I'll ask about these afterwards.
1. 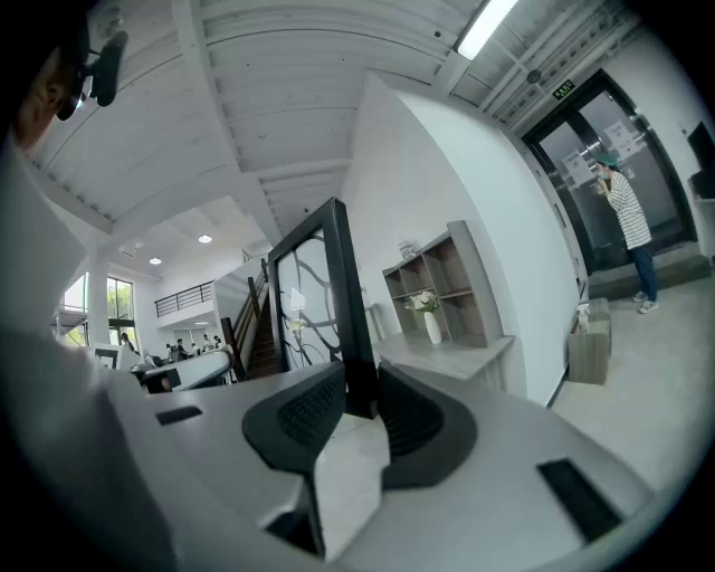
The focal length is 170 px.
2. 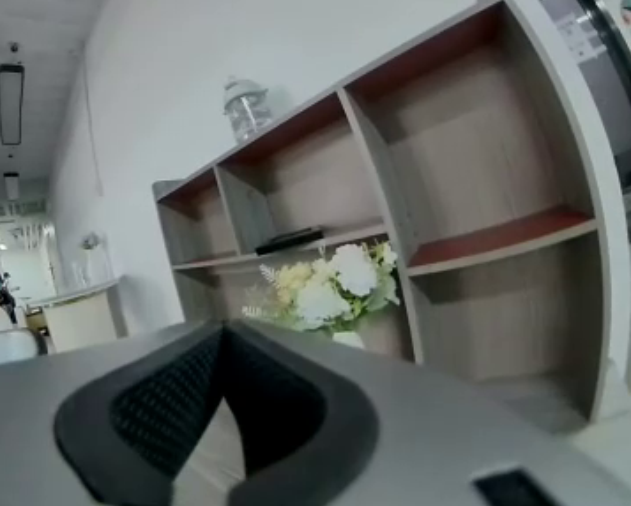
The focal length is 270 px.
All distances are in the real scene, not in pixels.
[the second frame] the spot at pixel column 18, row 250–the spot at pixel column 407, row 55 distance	5.64 m
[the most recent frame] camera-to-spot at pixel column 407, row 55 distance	0.31 m
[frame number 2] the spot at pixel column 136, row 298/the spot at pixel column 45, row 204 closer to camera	The spot at pixel column 136, row 298
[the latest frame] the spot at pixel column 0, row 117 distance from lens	0.92 m
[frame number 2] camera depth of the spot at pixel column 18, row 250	2.75 m
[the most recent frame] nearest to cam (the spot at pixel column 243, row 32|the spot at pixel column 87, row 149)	The spot at pixel column 243, row 32
